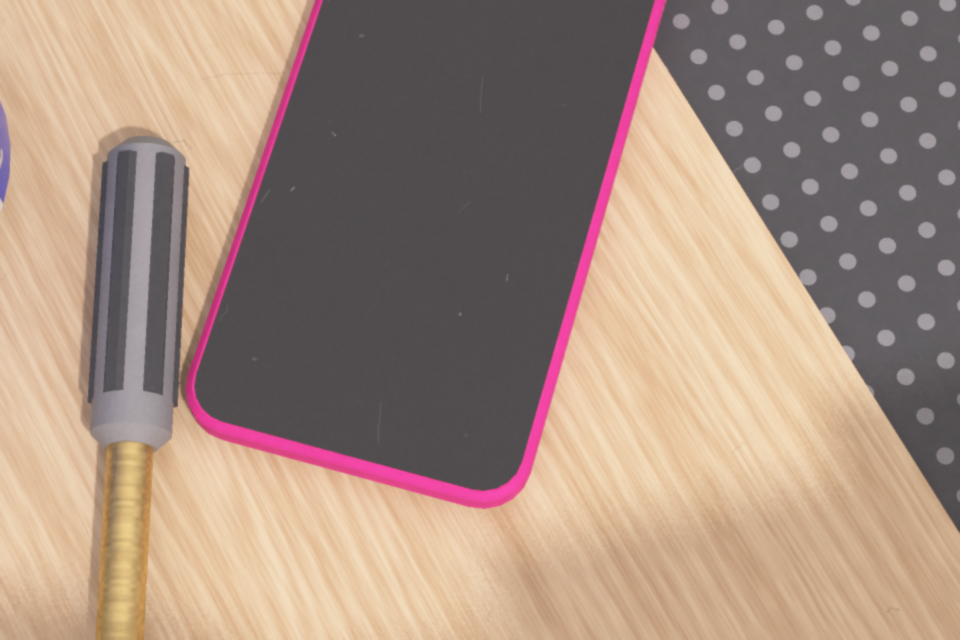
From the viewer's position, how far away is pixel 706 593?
1.715 feet

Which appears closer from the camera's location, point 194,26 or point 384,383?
point 384,383

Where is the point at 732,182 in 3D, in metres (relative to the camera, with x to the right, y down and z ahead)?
(0.056, -0.030, 0.555)

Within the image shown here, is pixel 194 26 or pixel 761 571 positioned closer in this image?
pixel 761 571

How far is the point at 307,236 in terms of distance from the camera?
1.777 ft

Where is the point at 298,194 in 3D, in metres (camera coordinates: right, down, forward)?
(-0.039, -0.027, 0.545)

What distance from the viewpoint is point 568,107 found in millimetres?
552

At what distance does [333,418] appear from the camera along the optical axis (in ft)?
1.730

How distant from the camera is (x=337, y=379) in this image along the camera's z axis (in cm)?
53.0

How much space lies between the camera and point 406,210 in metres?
0.544

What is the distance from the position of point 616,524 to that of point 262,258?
3.73 inches

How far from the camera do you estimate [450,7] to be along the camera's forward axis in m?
0.561

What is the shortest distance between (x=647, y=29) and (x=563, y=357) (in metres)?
0.078

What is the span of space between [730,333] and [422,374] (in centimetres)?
6.8

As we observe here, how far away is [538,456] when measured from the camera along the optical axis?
533 mm

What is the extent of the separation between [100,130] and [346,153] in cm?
5.7
